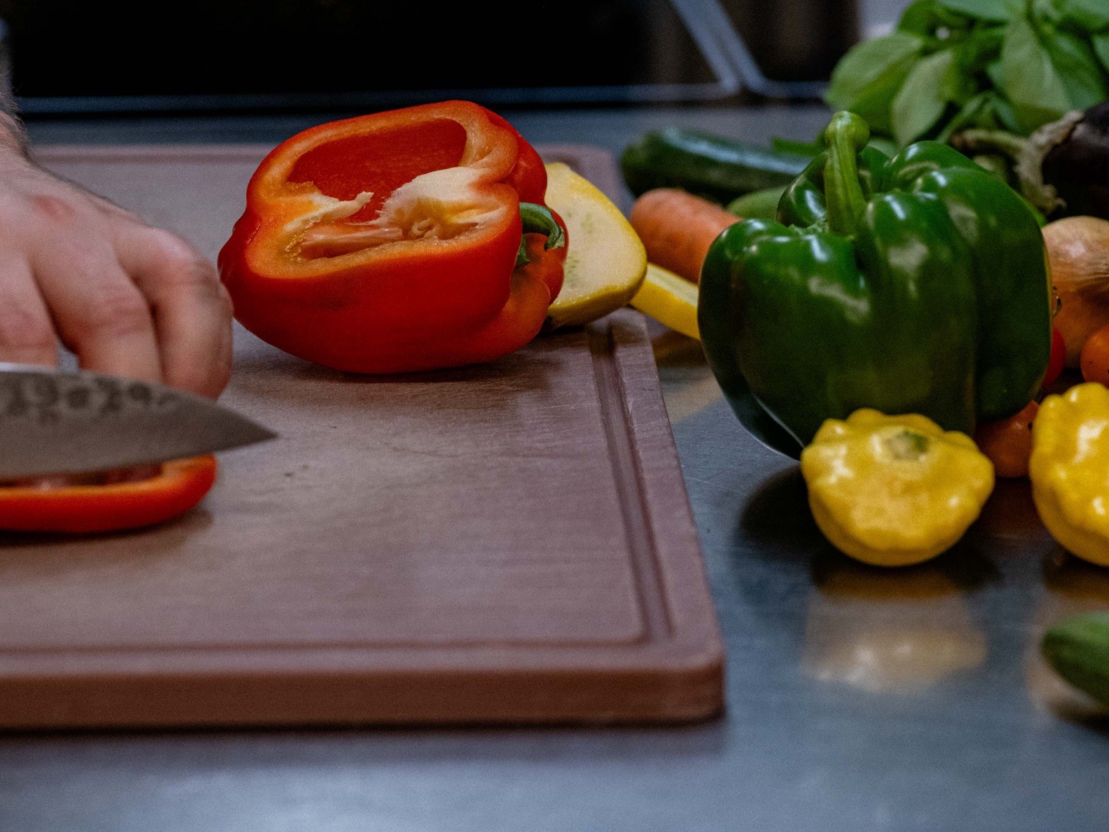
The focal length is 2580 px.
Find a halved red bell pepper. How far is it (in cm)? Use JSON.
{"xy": [396, 242], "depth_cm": 73.3}
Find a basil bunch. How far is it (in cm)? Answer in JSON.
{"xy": [1027, 43], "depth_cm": 84.3}
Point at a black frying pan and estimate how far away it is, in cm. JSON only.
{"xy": [295, 0], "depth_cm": 96.6}
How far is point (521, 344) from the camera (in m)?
0.750
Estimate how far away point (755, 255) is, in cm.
69.4
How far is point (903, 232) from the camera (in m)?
0.685
